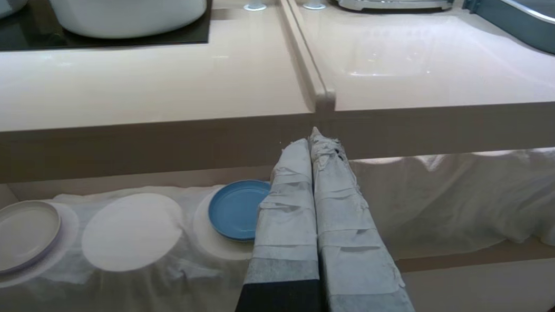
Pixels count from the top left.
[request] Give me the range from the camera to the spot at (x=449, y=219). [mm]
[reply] Maybe 838 mm.
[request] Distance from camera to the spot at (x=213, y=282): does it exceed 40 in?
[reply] no
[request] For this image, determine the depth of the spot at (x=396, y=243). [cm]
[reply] Looks like 86.1 cm.
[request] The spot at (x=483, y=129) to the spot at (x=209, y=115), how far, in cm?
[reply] Around 42.6 cm, point to point.
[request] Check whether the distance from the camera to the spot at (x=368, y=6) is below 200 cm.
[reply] yes
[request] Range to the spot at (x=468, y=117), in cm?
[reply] Roughly 51.4 cm from the viewpoint.
